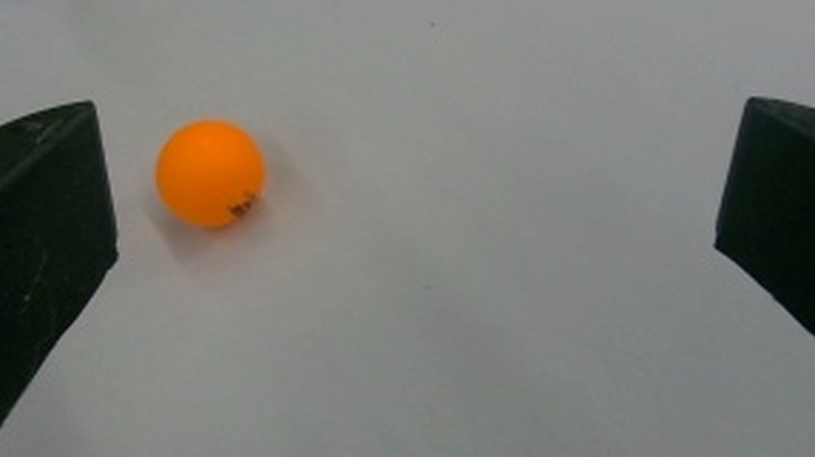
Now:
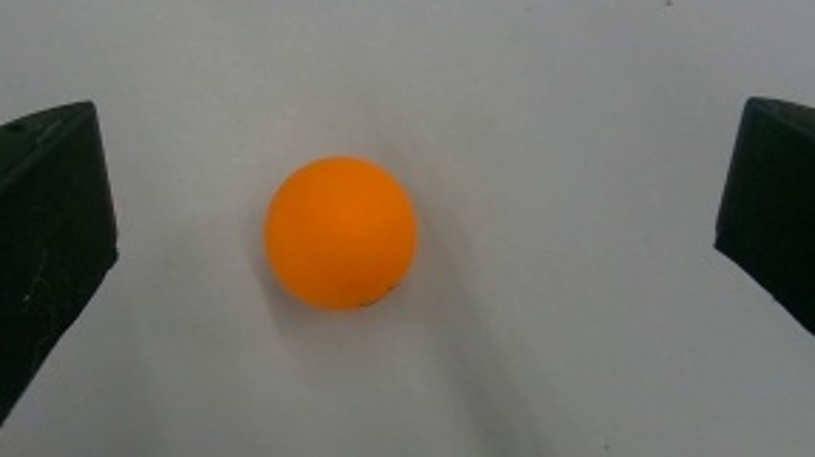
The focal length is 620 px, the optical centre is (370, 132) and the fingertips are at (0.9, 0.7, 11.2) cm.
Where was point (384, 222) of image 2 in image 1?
[238, 152]
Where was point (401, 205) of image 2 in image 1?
[250, 142]
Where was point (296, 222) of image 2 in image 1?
[175, 165]
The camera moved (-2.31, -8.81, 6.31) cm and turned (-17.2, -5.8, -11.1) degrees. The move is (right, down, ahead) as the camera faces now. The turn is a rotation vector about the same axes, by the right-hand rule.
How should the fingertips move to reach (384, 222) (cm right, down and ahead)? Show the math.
Match in image 1: (238, 152)
Lens distortion: small
With the camera's turn undone = (238, 152) rotated by (17.2, 5.8, 11.1) degrees = (315, -57)
Parallax in y = -57 - 222 = -279 px
Pixels from centre = -57 - 132 = -189 px
Depth = (focal length * move down - pixels from centre * move ahead) / parallax = (620 * (-8.81) - (-189) * 6.31) / (-279) = (-5462.2 - (-1192.59)) / (-279) = -4269.61 / (-279) = 15.3 cm
Right of the camera = (x - centre x) * depth / focal length = (384 - 370) * 15.3 / 620 = 0.3 cm
Down from the camera = (y - centre y) * depth / focal length = (222 - 132) * 15.3 / 620 = 2.2 cm
From the fingertips = (right, down, depth) - fingertips = (0.3, 2.2, 15.3) - (0.9, 0.7, 11.2) = (-0.6, 1.5, 4.1) cm
Between the fingers? no
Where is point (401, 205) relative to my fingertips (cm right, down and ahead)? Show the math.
Match in image 1: (250, 142)
Lens distortion: small
With the camera's turn undone = (250, 142) rotated by (17.2, 5.8, 11.1) degrees = (329, -65)
Parallax in y = -65 - 205 = -270 px
Pixels from centre = -65 - 132 = -197 px
Depth = (focal length * move down - pixels from centre * move ahead) / parallax = (620 * (-8.81) - (-197) * 6.31) / (-270) = (-5462.2 - (-1243.07)) / (-270) = -4219.13 / (-270) = 15.6 cm
Right of the camera = (x - centre x) * depth / focal length = (401 - 370) * 15.6 / 620 = 0.8 cm
Down from the camera = (y - centre y) * depth / focal length = (205 - 132) * 15.6 / 620 = 1.8 cm
From the fingertips = (right, down, depth) - fingertips = (0.8, 1.8, 15.6) - (0.9, 0.7, 11.2) = (-0.1, 1.1, 4.4) cm
Between the fingers? no
